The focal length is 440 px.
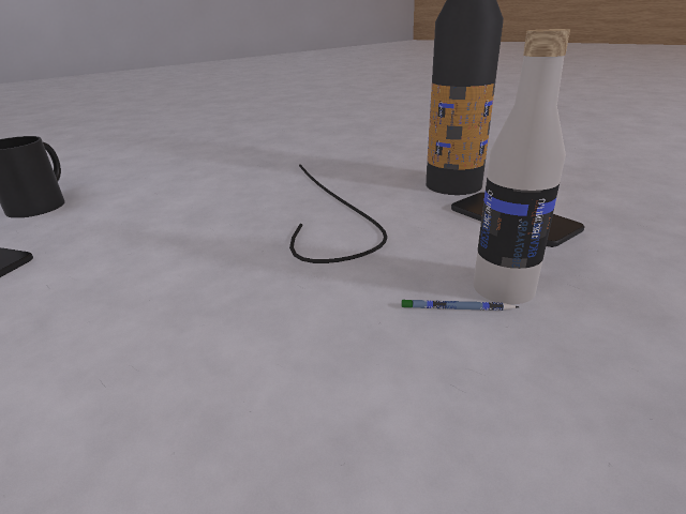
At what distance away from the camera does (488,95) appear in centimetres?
59.8

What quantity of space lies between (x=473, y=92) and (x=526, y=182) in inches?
11.13

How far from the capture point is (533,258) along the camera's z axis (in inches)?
15.42

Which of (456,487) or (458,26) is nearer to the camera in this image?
(456,487)

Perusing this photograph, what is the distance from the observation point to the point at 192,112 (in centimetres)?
130.6

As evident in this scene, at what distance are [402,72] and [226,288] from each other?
177.3cm

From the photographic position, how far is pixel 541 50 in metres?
0.32

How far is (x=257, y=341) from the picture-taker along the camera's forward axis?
0.38 m

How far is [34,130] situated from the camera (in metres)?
1.18

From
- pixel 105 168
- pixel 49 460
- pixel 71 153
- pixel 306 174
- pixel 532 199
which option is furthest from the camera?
pixel 71 153

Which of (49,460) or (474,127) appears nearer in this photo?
(49,460)

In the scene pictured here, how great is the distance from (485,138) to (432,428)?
0.47m

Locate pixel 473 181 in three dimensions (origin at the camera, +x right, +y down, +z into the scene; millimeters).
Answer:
(195, -113, 653)

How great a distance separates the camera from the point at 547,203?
367 mm

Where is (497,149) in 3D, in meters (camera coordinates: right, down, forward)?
(0.130, -0.090, 0.366)

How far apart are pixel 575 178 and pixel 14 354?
0.77m

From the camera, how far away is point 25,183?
62.7 centimetres
